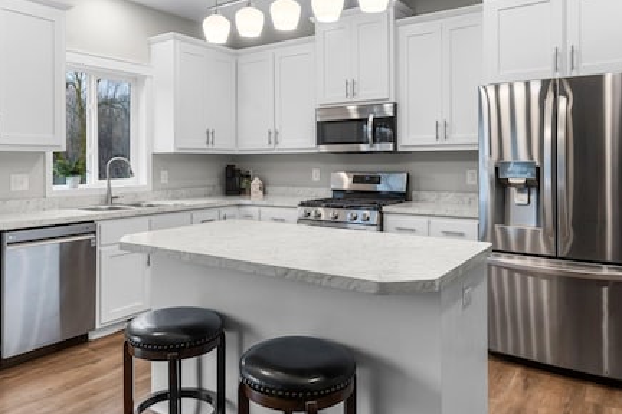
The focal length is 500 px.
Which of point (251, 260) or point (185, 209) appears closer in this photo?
point (251, 260)

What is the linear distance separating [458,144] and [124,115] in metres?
3.00

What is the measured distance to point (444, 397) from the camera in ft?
5.74

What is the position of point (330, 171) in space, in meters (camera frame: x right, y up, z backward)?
(0.19, 0.36, -5.04)

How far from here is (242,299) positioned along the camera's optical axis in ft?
7.20

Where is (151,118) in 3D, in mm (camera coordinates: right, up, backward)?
(-1515, 844, -4686)

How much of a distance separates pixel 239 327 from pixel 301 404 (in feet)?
2.30

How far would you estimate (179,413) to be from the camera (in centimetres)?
219

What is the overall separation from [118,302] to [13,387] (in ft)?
3.20

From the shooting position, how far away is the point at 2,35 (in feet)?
10.5

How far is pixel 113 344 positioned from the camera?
3.59m

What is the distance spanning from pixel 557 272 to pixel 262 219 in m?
2.51

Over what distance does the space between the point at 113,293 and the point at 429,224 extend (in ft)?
7.93

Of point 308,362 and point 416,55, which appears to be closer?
point 308,362

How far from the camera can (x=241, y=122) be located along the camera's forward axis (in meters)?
5.24

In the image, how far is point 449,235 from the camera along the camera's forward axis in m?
3.69

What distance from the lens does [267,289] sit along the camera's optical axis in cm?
212

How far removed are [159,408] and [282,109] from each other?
3119 mm

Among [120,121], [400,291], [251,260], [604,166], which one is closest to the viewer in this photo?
[400,291]

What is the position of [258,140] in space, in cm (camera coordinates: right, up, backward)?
(-54, 69, -511)

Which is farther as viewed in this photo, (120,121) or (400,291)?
(120,121)

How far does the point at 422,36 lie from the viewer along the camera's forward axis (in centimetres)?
406

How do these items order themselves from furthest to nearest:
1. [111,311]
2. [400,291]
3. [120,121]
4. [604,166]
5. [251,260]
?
[120,121] → [111,311] → [604,166] → [251,260] → [400,291]
